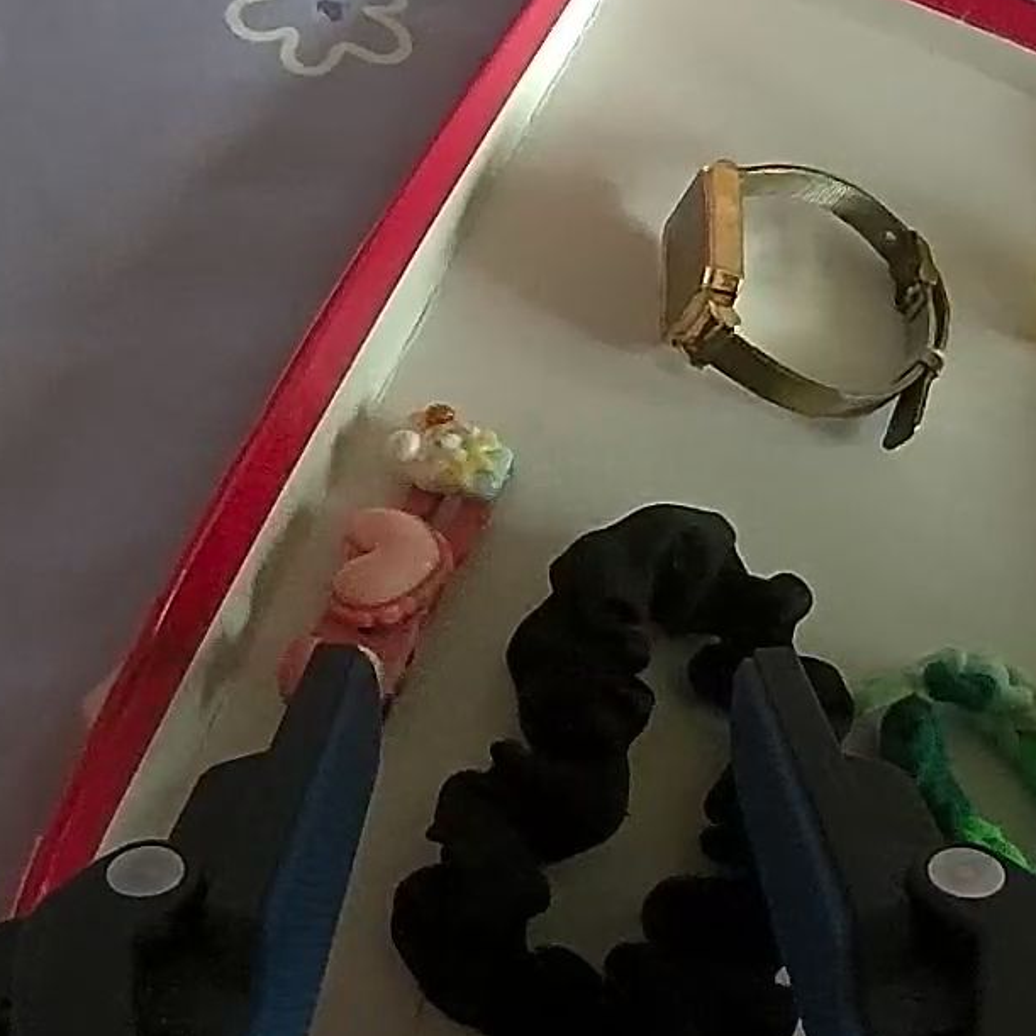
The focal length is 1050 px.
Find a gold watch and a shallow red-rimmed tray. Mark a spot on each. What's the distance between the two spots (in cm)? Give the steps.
Gold watch: pixel (706, 280), depth ≈ 18.5 cm
Shallow red-rimmed tray: pixel (333, 382), depth ≈ 16.5 cm
Gap across the image ≈ 6.5 cm
Depth gap = 18.5 − 16.5 = 2.0 cm
Straight-line distance = √(gap across the image² + depth gap²) = √(6.5² + 2.0²) = 6.8 cm
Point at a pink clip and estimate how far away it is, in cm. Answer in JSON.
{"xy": [401, 568], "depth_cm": 15.6}
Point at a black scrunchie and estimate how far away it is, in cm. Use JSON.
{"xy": [604, 585], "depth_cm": 15.0}
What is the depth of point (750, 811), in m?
0.10
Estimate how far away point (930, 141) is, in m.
0.24
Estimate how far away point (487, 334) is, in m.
0.19
